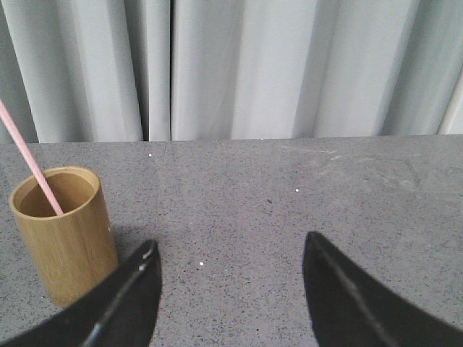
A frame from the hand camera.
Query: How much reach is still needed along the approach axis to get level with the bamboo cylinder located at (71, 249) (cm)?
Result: 18.1cm.
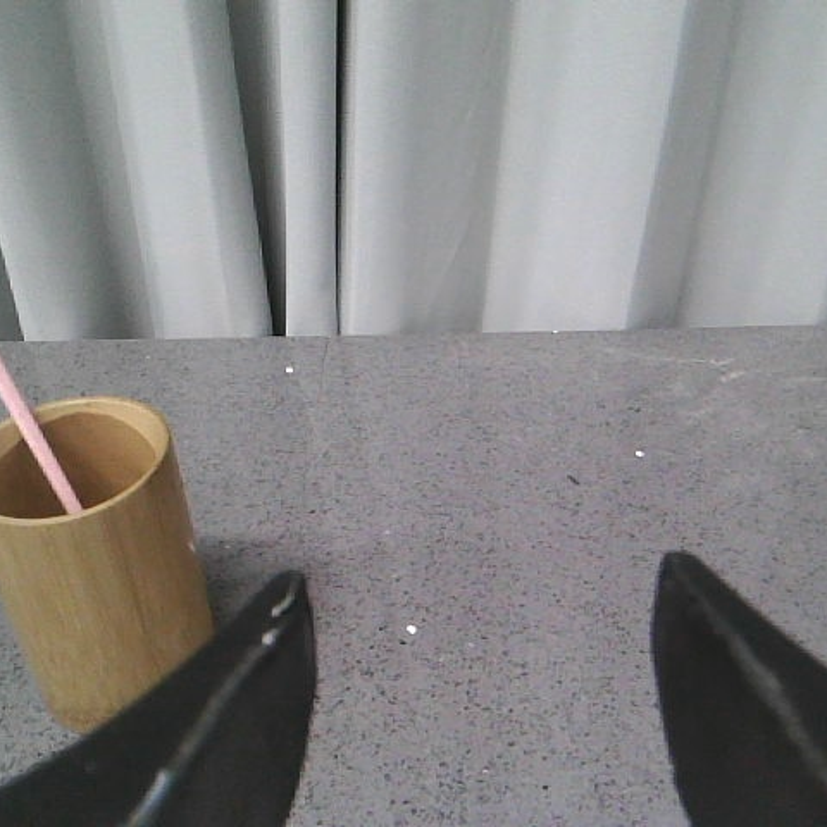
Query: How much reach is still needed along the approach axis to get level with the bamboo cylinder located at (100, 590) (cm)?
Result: 18.0cm.
